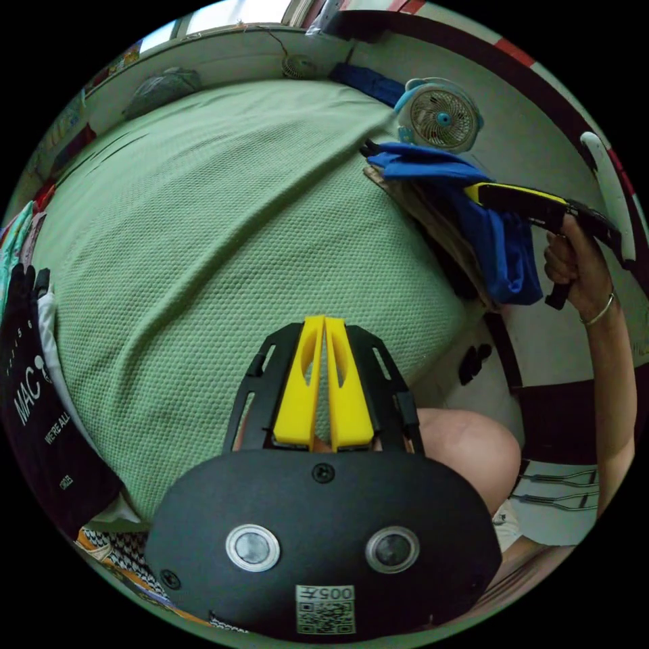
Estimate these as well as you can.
the spot at [357, 182] depth	301 mm.
direct distance the spot at [293, 196]–the spot at [355, 290]	190 mm.
distance from camera to the spot at [366, 181]	306 mm.
the spot at [355, 290] farther than the spot at [215, 370] by	65 mm.
